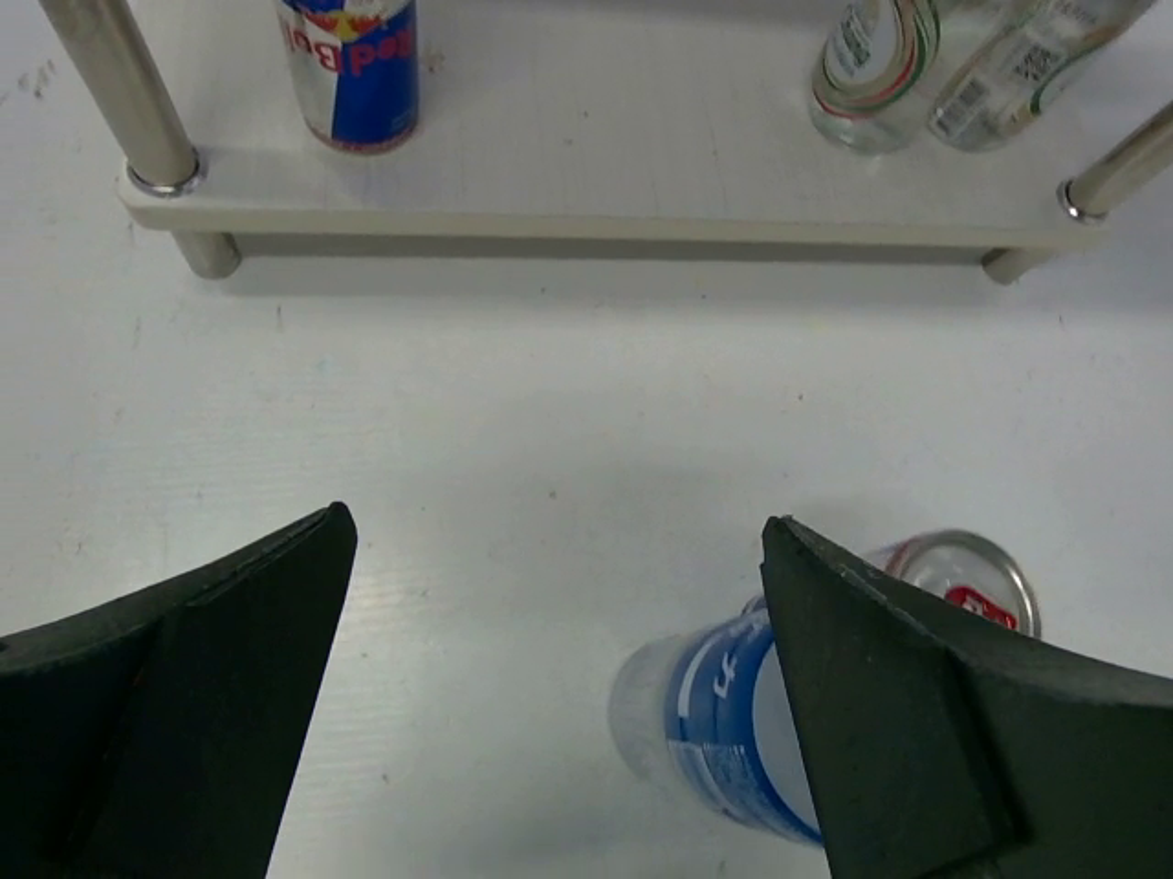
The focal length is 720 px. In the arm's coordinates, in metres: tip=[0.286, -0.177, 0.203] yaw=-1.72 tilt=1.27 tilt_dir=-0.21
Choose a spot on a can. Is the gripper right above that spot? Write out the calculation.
Can: pixel (352, 46)
Going straight down, the gripper lands at: (482, 638)
Offset right in the image: about -0.072 m
Offset up in the image: about 0.196 m
Image right, in the arm's axes = (cos(yaw), sin(yaw)) = (cos(-1.72), sin(-1.72)) = (-0.149, -0.989)
Image up, in the arm's axes = (-sin(yaw), cos(yaw)) = (0.989, -0.149)
Move = offset right * image right + offset up * image up = -0.072 * (-0.149, -0.989) + 0.196 * (0.989, -0.149) = (0.205, 0.042) m
Target = tip + move = (0.286, -0.177) + (0.205, 0.042) = (0.491, -0.135) m
Distance to move = sqrt(0.205^2 + 0.042^2) = 0.209 m
Lined up (within 0.02 m)? 0.209 >= 0.02, so no
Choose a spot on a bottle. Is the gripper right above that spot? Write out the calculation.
Bottle: pixel (1040, 54)
Going straight down, the gripper lands at: (482, 638)
Offset right in the image: about 0.225 m
Offset up in the image: about 0.251 m
Image right, in the arm's axes = (cos(yaw), sin(yaw)) = (cos(-1.72), sin(-1.72)) = (-0.149, -0.989)
Image up, in the arm's axes = (-sin(yaw), cos(yaw)) = (0.989, -0.149)
Move = offset right * image right + offset up * image up = 0.225 * (-0.149, -0.989) + 0.251 * (0.989, -0.149) = (0.215, -0.260) m
Target = tip + move = (0.286, -0.177) + (0.215, -0.260) = (0.501, -0.437) m
Distance to move = sqrt(0.215^2 + (-0.260)^2) = 0.337 m
Lined up (within 0.02 m)? 0.337 >= 0.02, so no
